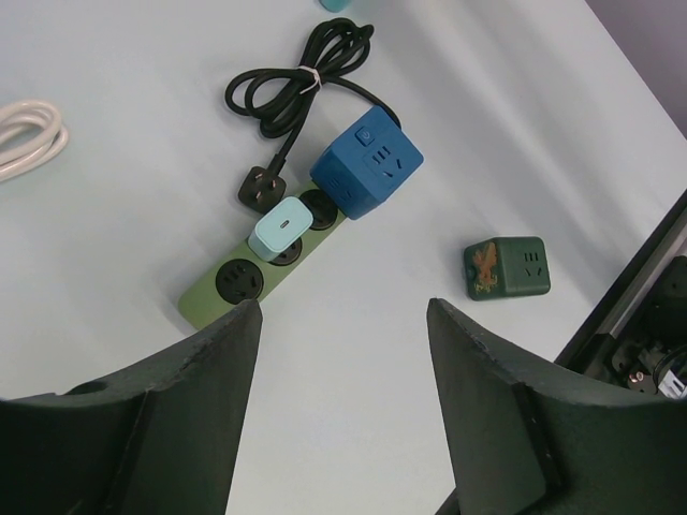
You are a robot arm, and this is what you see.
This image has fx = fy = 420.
Q1. Compared with point <580, 108>, is point <410, 148> closer to the camera?
A1. Yes

Q2. Work out how far point <667, 237> is from the camera's viewpoint. Roughly is fine. Tell me briefly.
A2. 22 inches.

Q3. What depth would a depth sensor at the camera report for point <311, 423>? Roughly is fine. Tell me briefly.
A3. That's 14 inches.

